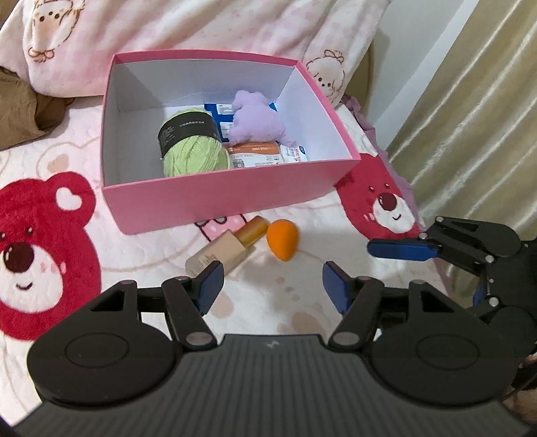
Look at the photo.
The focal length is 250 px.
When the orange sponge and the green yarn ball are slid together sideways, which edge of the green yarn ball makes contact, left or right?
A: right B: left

A

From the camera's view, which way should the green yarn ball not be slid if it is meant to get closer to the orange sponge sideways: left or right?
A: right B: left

B

